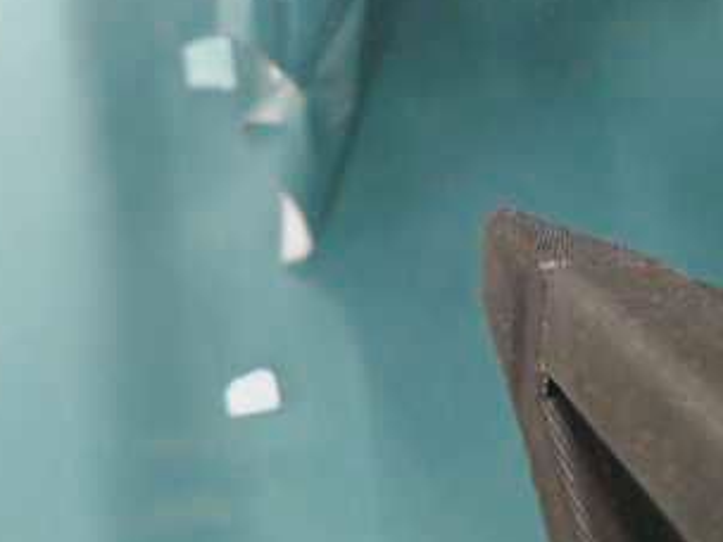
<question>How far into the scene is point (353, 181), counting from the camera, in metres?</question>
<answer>About 0.383 m.</answer>
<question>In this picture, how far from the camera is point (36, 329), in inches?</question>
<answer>About 14.7 in.</answer>
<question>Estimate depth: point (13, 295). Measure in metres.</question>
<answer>About 0.374 m.</answer>
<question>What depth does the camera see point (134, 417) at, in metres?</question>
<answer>About 0.370 m.</answer>
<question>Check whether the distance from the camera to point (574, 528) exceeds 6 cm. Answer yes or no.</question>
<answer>Yes.</answer>
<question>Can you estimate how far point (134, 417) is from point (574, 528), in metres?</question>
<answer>About 0.251 m.</answer>
